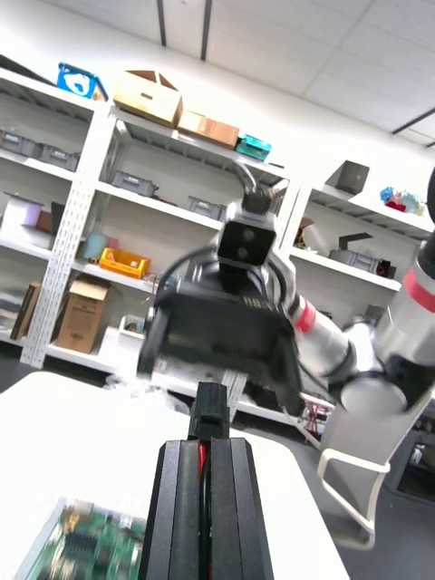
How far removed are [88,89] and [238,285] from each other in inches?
90.96

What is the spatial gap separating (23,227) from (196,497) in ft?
8.476

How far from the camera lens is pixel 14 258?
2.486 metres

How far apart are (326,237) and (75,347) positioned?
1.944 meters

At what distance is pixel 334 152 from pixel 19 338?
2607 millimetres

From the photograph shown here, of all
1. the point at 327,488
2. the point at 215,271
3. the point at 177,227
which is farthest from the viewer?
the point at 177,227

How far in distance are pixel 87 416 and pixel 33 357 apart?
160.9cm

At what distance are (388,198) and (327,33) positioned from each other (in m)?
1.110

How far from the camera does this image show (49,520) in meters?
0.321

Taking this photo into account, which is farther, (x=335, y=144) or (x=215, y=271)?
(x=335, y=144)

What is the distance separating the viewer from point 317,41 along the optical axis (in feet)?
6.847

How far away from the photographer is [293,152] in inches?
107.11

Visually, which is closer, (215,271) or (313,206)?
(215,271)

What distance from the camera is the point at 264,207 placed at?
278mm

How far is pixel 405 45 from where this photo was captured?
6.371 ft

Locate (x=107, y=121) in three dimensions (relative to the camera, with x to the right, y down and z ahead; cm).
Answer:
(-64.0, -99.9, 211.2)

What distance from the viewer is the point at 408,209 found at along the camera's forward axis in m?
2.474

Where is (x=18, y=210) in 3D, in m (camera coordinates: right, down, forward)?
(-1.270, -0.507, 2.289)

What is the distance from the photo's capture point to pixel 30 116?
2389 mm

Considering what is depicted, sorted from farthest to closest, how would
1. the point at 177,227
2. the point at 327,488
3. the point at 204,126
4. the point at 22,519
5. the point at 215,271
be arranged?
the point at 177,227 → the point at 204,126 → the point at 327,488 → the point at 22,519 → the point at 215,271

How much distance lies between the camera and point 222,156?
2.184 meters

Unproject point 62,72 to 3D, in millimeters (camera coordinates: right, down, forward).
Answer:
(-905, -1292, 2102)

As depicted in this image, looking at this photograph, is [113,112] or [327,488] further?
[113,112]
